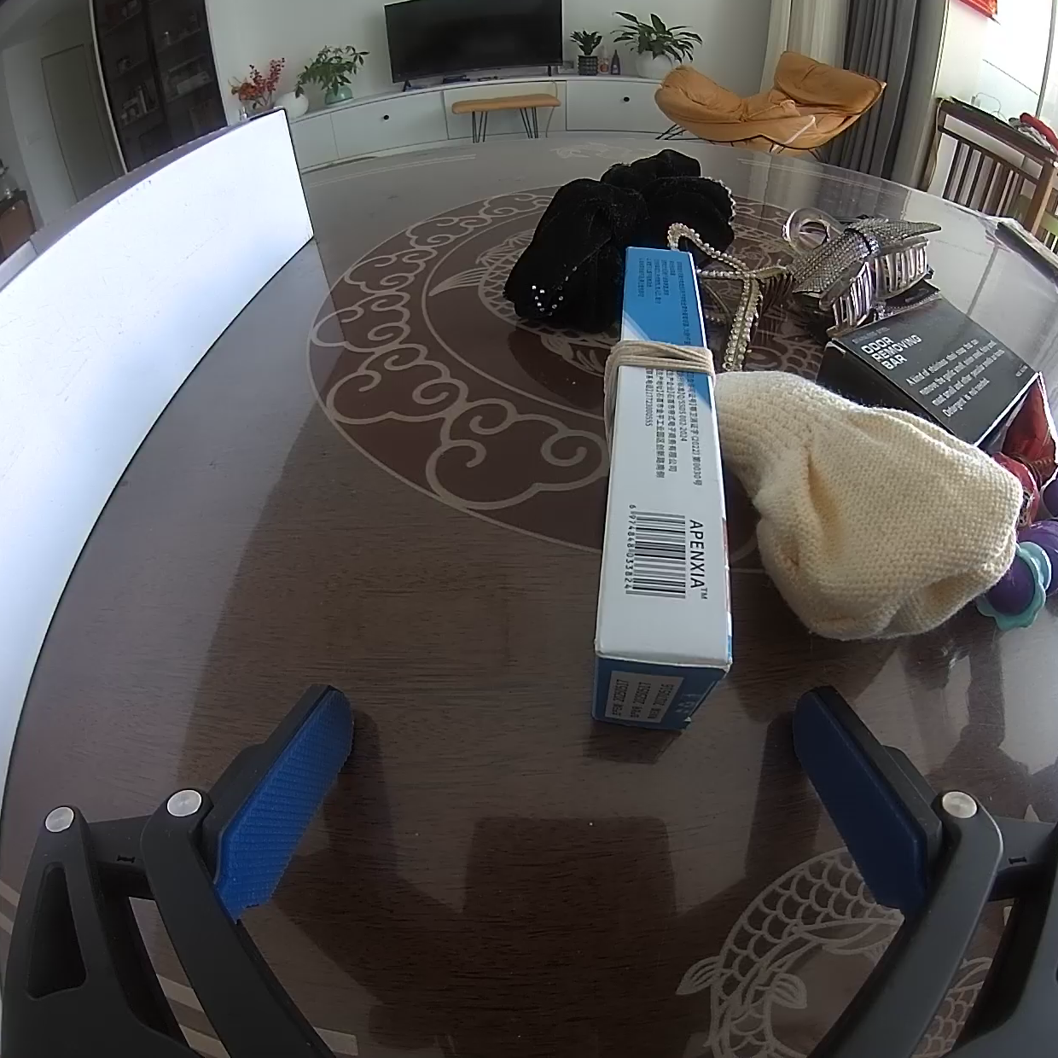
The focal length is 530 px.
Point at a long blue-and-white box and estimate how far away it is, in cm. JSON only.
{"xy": [662, 496], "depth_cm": 9.7}
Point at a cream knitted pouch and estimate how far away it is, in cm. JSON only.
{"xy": [857, 504], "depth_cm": 9.7}
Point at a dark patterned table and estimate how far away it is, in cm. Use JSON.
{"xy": [413, 598], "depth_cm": 13.3}
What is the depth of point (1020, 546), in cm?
10.5
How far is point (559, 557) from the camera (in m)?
0.140
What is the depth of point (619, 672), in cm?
8.5
